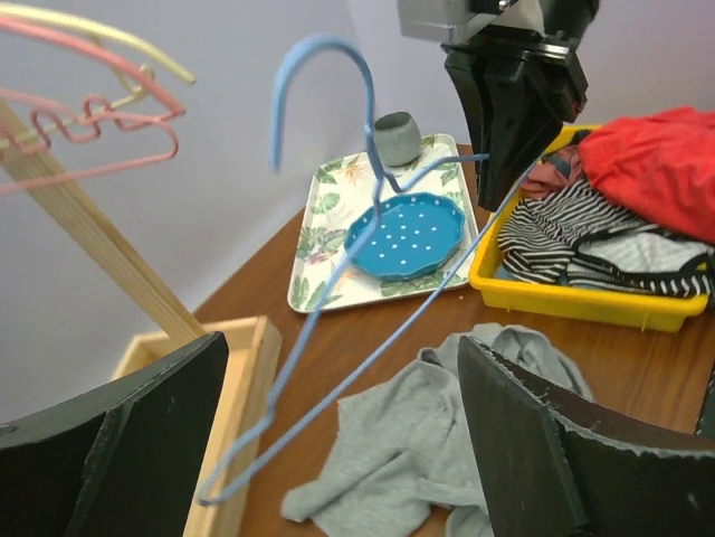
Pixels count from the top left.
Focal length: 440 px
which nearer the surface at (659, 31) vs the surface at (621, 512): The surface at (621, 512)
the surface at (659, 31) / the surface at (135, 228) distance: 0.85 meters
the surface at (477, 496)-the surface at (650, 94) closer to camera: The surface at (477, 496)
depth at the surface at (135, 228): 0.70 meters
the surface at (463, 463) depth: 0.41 meters
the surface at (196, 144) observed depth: 0.74 meters
